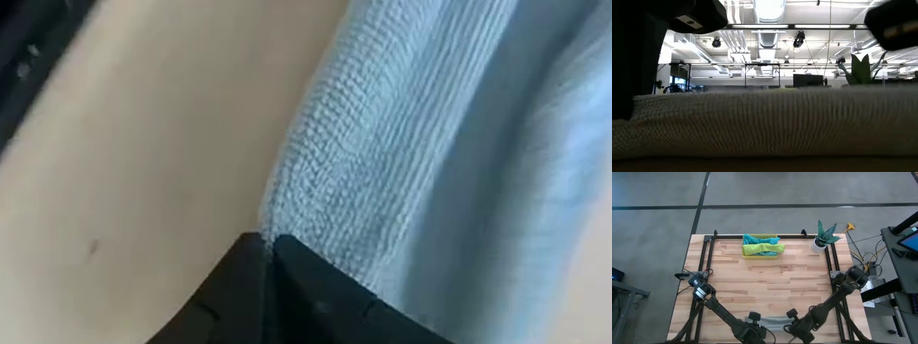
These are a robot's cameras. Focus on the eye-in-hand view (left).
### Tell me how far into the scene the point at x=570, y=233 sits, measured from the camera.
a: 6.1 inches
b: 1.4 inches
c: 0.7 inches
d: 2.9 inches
a

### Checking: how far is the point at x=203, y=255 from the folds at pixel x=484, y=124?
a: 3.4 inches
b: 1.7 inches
a

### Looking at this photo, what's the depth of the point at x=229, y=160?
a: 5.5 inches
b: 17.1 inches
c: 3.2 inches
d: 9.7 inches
a

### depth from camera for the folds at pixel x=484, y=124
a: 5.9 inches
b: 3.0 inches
a

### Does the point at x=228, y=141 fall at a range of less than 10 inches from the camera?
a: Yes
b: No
a

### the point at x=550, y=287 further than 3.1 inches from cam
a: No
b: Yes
b

